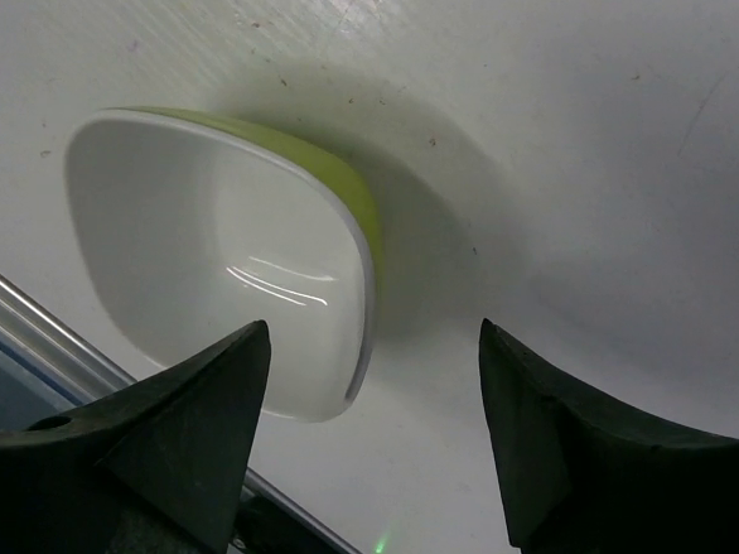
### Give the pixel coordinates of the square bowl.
column 217, row 251

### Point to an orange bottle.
I don't see an orange bottle.

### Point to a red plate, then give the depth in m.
I don't see a red plate.

